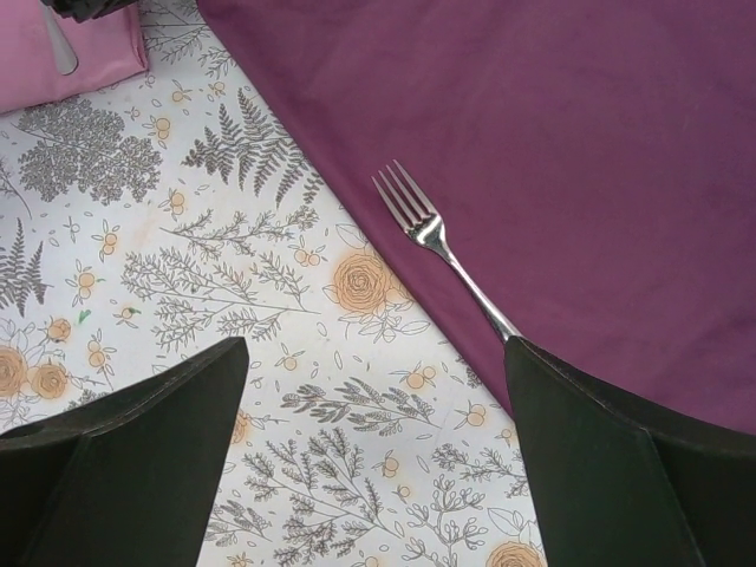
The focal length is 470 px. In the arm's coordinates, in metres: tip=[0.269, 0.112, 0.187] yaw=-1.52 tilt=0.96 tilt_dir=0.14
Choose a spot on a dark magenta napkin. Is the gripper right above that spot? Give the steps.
Dark magenta napkin: at (575, 135)
Going straight down, the gripper lands at: (408, 336)
Offset right in the picture ≈ 0.115 m
Offset up in the picture ≈ 0.135 m
Picture right, in the arm's axes = (cos(yaw), sin(yaw)) = (cos(-1.52), sin(-1.52)) = (0.051, -0.999)
Picture up, in the arm's axes = (-sin(yaw), cos(yaw)) = (0.999, 0.051)
Move = offset right * picture right + offset up * picture up = 0.115 * (0.051, -0.999) + 0.135 * (0.999, 0.051) = (0.141, -0.108) m
Goal = tip + move = (0.269, 0.112) + (0.141, -0.108) = (0.410, 0.004) m
Length of the move = sqrt(0.141^2 + (-0.108)^2) = 0.178 m
Lined up (within 0.02 m)? 0.178 >= 0.02, so no
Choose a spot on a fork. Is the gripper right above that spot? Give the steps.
Fork: at (416, 213)
Going straight down, the gripper lands at: (408, 336)
Offset right in the picture ≈ 0.006 m
Offset up in the picture ≈ 0.085 m
Picture right, in the arm's axes = (cos(yaw), sin(yaw)) = (cos(-1.52), sin(-1.52)) = (0.051, -0.999)
Picture up, in the arm's axes = (-sin(yaw), cos(yaw)) = (0.999, 0.051)
Move = offset right * picture right + offset up * picture up = 0.006 * (0.051, -0.999) + 0.085 * (0.999, 0.051) = (0.085, -0.002) m
Goal = tip + move = (0.269, 0.112) + (0.085, -0.002) = (0.354, 0.110) m
Length of the move = sqrt(0.085^2 + (-0.002)^2) = 0.085 m
Lined up (within 0.02 m)? 0.085 >= 0.02, so no
